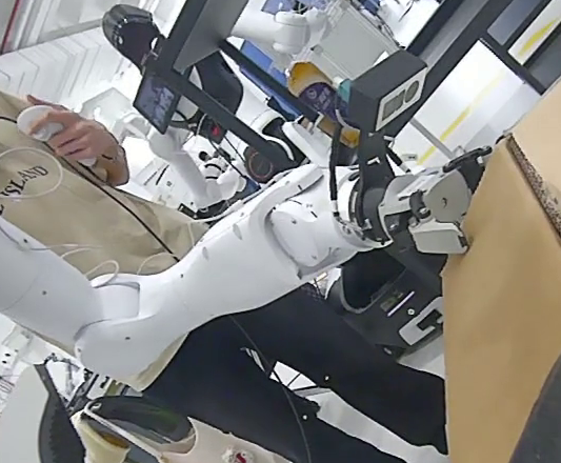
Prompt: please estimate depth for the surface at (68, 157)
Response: Roughly 92.5 cm.

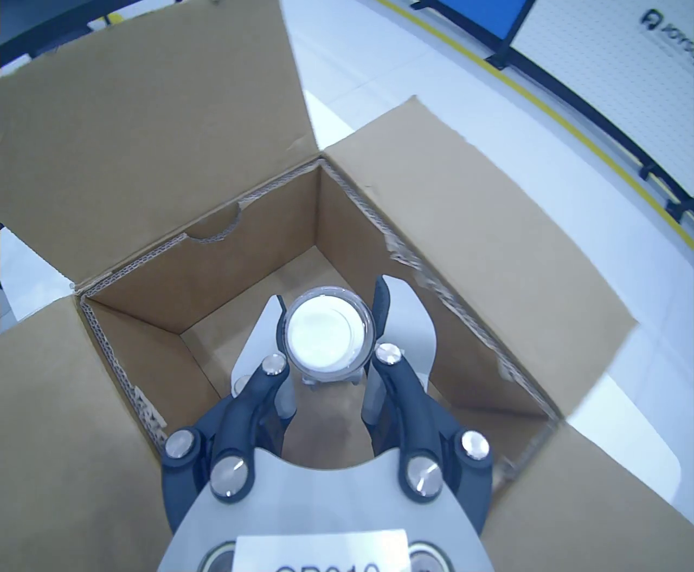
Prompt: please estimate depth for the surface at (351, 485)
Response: Roughly 5.6 cm.

